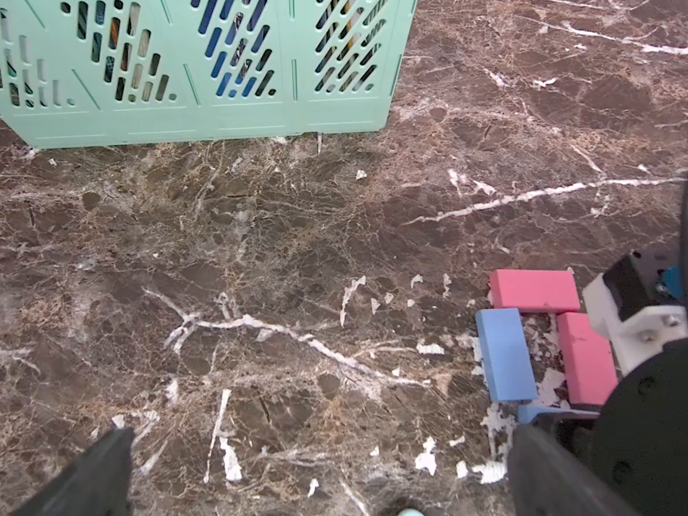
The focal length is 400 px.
| depth at the spot at pixel (506, 402) | 304 mm. |
| the spot at pixel (465, 492) distance from viewpoint | 285 mm. |
| the spot at pixel (69, 260) depth beyond the spot at pixel (101, 445) | 227 mm. |
